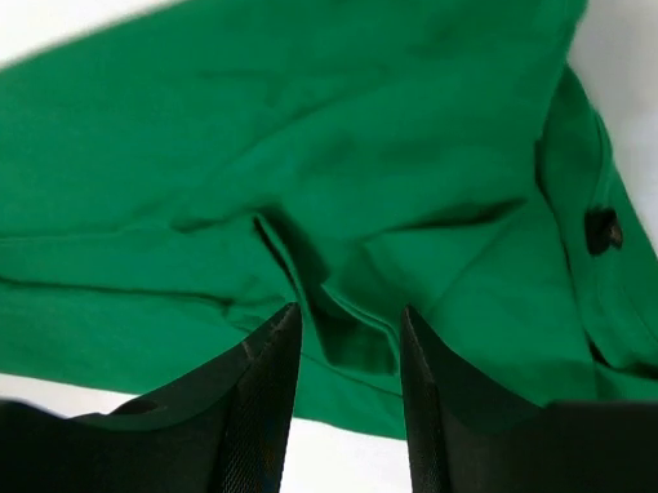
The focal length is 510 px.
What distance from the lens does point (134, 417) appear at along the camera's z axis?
72mm

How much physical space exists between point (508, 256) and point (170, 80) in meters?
0.168

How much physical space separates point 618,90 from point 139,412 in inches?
6.70

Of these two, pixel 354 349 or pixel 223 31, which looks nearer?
pixel 223 31

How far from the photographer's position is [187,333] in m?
0.319

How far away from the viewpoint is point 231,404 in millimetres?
81

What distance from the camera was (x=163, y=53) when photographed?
231 millimetres

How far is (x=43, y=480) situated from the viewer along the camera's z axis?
1.62 inches

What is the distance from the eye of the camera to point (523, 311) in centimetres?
20.7

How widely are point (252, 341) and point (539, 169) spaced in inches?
4.89

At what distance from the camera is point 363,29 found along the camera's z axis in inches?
7.41

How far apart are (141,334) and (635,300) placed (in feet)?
0.952

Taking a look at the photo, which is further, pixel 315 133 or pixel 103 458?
pixel 315 133

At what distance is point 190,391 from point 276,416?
0.034m

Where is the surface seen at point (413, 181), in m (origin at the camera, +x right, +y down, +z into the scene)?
(0.034, -0.026, 0.202)

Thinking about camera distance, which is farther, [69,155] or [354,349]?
[69,155]

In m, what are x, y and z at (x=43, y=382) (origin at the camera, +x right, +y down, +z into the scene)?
(-0.247, 0.118, 0.456)

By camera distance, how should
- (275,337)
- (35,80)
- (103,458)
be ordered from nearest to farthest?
(103,458) < (275,337) < (35,80)

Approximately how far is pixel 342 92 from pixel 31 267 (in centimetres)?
27.4

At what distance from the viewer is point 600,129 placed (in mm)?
162

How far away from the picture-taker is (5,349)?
442 millimetres

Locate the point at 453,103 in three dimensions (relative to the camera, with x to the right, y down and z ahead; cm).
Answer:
(4.5, -5.2, 18.1)

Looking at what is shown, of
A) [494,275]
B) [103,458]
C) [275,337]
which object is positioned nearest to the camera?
[103,458]
